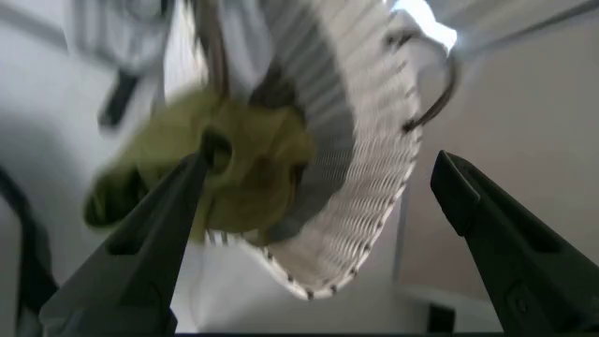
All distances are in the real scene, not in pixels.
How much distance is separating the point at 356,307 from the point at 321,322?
0.422 feet

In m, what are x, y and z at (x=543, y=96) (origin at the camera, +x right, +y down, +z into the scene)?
(0.654, -0.190, 0.790)

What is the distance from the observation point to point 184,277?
676 millimetres

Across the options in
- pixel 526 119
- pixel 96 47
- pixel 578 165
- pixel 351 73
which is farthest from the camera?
pixel 526 119

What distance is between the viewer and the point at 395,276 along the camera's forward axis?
948 millimetres

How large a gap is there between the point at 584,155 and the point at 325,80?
634mm

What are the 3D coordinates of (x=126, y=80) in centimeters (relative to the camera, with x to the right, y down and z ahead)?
(-35.5, -18.3, 62.5)

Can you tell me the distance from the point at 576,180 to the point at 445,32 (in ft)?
2.56

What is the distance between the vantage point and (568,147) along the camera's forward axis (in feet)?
2.34

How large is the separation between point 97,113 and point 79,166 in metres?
0.11

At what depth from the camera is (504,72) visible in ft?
2.92

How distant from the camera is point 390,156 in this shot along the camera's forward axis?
1.401 ft

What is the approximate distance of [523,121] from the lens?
2.643 feet

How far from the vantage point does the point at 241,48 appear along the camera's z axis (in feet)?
0.93

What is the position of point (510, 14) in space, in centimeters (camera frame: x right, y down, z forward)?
(73.9, -53.3, 103.0)

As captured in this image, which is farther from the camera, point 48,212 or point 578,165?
point 578,165

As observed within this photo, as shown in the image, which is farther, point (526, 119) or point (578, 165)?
point (526, 119)

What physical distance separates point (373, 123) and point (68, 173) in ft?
1.90

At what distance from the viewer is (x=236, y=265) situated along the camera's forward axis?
0.74m

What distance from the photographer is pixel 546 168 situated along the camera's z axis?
2.400 feet

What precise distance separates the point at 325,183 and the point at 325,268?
19.4 cm

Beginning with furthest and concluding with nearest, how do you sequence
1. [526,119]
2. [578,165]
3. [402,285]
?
[402,285] > [526,119] > [578,165]

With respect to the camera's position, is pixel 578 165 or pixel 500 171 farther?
pixel 500 171
